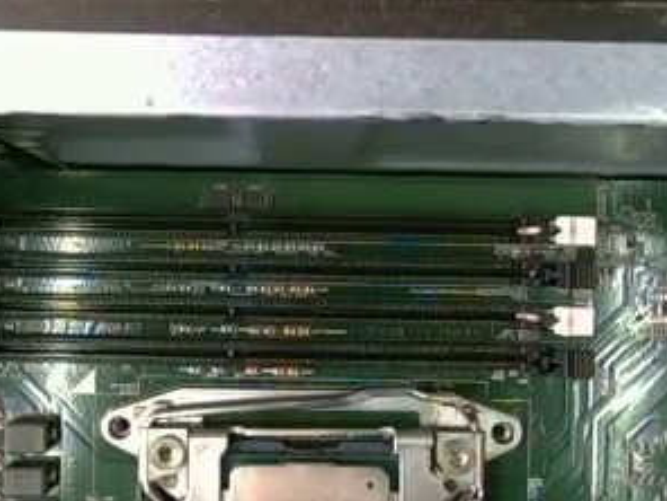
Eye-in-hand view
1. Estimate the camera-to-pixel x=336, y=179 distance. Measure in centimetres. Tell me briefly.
Around 21.4 cm.
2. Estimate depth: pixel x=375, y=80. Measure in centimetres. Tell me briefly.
It's about 7.1 cm away.
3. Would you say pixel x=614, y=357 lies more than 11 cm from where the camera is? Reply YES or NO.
YES
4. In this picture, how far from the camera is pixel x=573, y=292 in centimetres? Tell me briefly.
It's about 20.9 cm away.
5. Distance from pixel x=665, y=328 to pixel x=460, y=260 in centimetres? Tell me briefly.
roughly 5.4 cm
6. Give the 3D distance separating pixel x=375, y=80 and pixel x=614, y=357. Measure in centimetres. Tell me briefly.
Best guess: 17.0 cm.
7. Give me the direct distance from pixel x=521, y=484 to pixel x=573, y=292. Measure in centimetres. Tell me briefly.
Straight line: 5.1 cm.
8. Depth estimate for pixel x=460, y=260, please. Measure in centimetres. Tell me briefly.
Pixel x=460, y=260 sits about 21.9 cm away.
